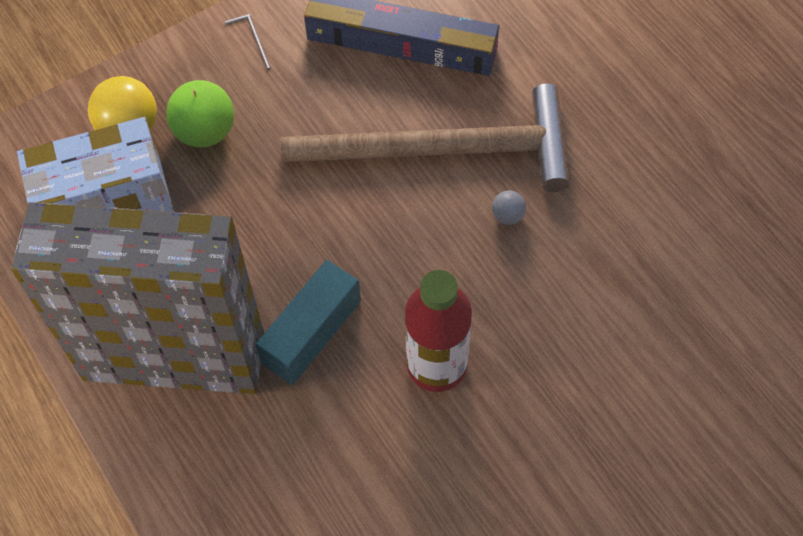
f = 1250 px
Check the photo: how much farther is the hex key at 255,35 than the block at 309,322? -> 20 cm
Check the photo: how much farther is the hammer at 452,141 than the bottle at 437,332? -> 20 cm
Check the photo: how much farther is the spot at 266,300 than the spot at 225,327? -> 17 cm
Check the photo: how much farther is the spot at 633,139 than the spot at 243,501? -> 16 cm
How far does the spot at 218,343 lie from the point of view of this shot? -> 103 cm
